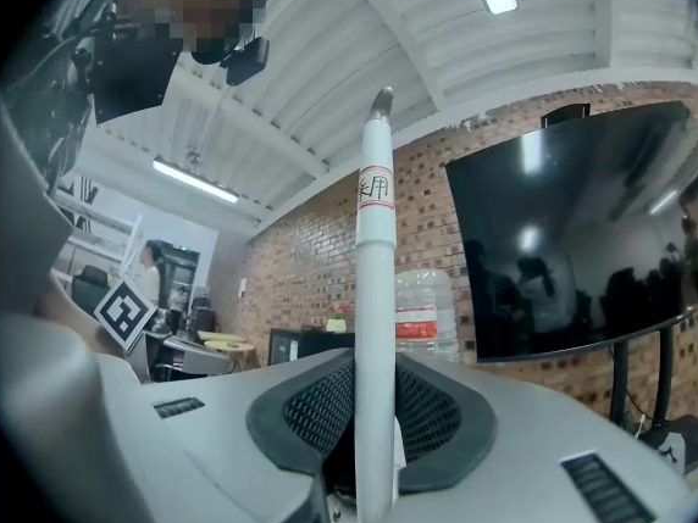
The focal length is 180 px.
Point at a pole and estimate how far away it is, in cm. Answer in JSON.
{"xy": [374, 261], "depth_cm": 9.6}
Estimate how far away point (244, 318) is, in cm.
241.5
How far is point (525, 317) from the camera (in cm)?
42.8
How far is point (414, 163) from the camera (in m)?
1.399
